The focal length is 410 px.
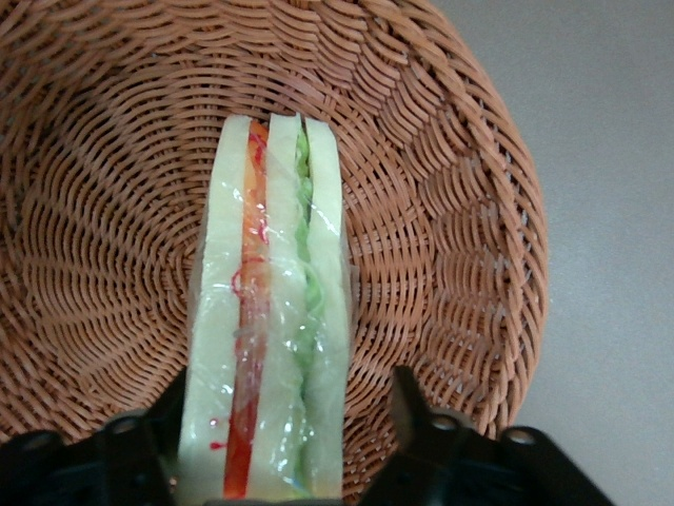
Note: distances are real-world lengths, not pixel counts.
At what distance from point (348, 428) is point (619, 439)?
15.9 centimetres

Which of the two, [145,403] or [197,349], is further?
[145,403]

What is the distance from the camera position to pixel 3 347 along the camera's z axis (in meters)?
0.208

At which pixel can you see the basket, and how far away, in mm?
[453, 212], 181 mm

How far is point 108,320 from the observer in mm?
217

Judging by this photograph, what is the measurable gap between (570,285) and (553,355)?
41 millimetres

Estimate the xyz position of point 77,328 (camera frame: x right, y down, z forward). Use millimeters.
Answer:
(-142, 38, 219)

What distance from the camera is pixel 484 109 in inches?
5.96

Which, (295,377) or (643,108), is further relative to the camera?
(643,108)

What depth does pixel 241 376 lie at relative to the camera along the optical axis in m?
0.114

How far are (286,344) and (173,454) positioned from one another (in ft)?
0.134

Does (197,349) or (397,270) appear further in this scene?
(397,270)

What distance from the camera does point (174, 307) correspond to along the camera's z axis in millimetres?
217

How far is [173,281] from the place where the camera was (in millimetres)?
214

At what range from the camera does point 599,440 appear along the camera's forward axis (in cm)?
23.6

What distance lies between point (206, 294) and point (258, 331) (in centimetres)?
1.9

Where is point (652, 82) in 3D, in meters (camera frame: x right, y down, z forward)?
(0.150, -0.084, 0.195)

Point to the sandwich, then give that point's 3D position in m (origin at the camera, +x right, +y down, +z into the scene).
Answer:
(268, 317), at (-0.021, 0.018, 0.122)

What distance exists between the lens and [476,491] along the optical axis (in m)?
0.094
